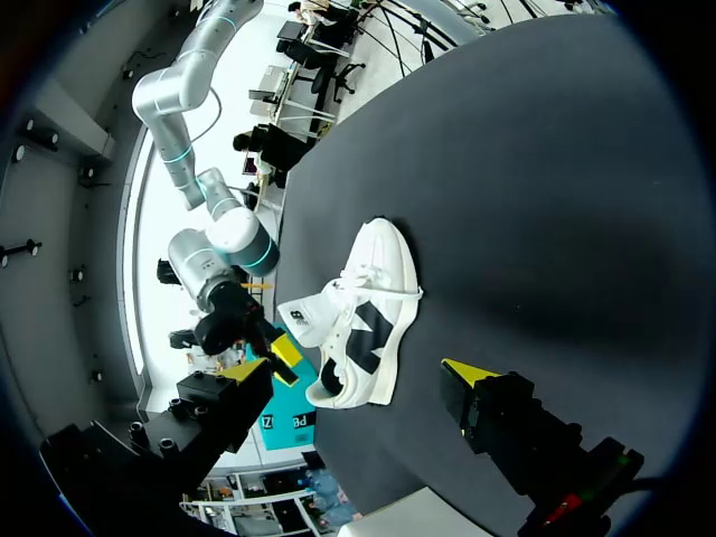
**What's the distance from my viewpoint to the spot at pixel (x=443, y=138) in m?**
0.27 metres

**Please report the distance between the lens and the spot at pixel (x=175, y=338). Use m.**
2.12 metres

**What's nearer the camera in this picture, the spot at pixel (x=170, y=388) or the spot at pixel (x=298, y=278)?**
the spot at pixel (x=298, y=278)

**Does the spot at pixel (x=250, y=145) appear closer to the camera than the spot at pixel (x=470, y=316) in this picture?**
no

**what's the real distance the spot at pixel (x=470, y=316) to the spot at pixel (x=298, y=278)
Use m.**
0.62 metres

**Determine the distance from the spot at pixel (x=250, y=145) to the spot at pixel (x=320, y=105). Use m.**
1.90 metres

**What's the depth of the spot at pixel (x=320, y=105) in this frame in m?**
3.04 metres

